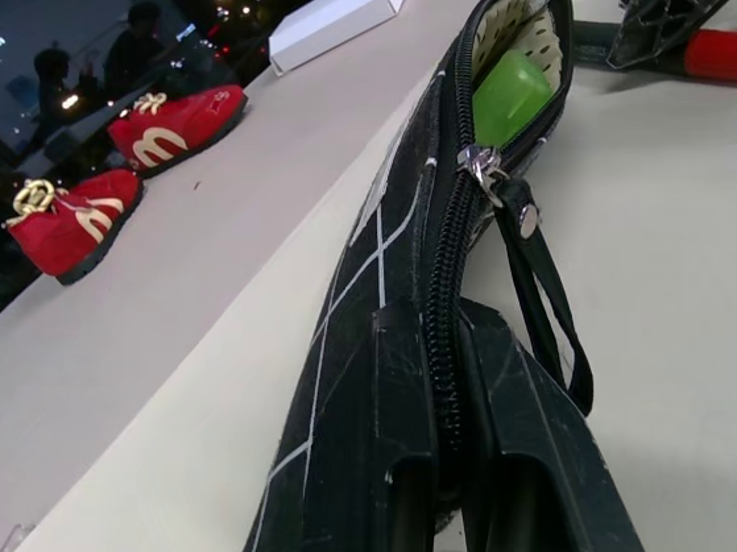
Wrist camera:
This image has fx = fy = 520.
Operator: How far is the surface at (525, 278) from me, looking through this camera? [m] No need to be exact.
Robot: Around 0.13 m.
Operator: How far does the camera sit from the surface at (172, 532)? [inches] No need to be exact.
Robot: The depth is 7 in.
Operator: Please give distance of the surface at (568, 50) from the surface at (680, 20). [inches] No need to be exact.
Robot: ~3 in
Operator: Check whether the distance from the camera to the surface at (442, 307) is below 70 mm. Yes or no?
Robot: no
